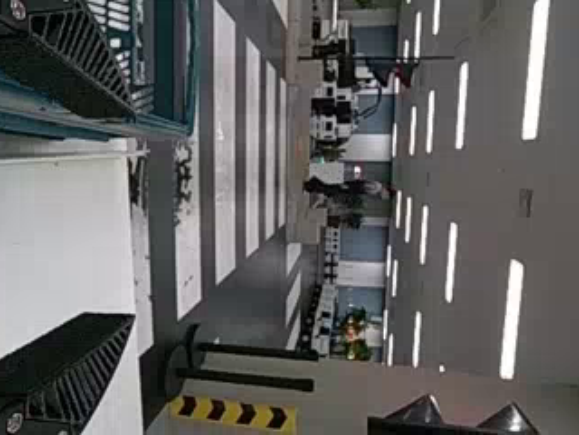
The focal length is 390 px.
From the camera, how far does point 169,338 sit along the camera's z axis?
2394 millimetres

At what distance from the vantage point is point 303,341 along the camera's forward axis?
30.204ft

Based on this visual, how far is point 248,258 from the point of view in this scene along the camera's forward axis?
4.27m

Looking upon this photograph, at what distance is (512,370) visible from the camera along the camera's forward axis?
12.579 feet

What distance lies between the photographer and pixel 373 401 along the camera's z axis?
8.242 feet

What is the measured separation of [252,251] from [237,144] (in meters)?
1.27

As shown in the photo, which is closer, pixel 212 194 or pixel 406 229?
pixel 212 194

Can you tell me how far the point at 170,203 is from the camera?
234.1cm

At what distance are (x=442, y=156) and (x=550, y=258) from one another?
4.23 m

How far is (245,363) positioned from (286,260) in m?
3.95

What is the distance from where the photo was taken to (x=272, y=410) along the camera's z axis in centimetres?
234.6

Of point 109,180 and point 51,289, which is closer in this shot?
point 51,289

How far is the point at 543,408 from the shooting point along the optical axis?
247.6 cm

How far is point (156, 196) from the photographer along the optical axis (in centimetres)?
216.8

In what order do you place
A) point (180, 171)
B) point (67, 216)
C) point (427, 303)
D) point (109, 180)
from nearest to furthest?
point (67, 216) → point (109, 180) → point (180, 171) → point (427, 303)

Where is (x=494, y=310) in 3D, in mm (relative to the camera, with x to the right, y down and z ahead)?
(2253, 1026, 4392)

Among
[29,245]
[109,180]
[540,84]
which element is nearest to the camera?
[29,245]

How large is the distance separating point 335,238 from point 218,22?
38.909ft

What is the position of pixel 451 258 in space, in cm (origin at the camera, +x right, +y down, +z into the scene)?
(250.5, 63.2, 618.6)

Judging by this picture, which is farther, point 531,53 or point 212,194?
point 531,53

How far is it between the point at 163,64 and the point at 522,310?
13.719 ft

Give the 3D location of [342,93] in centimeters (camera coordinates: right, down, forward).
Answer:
(128.0, -300.6, 953.4)

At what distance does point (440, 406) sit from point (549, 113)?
2581mm
